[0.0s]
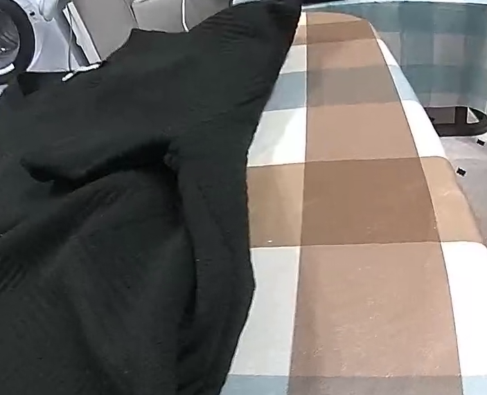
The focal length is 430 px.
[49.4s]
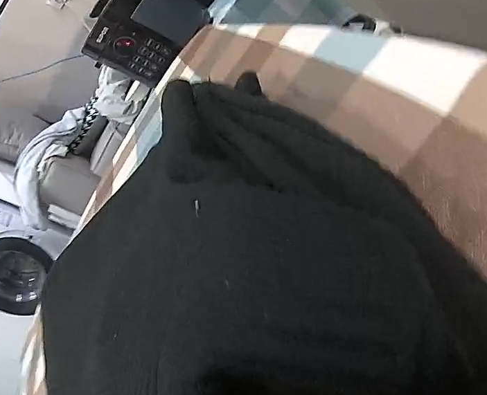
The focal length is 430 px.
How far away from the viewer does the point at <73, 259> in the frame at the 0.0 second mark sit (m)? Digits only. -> 0.189
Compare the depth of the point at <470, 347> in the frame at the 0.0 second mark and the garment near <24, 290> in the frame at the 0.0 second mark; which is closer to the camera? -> point at <470, 347> in the frame at the 0.0 second mark
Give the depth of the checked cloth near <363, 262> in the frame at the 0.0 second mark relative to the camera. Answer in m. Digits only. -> 0.179
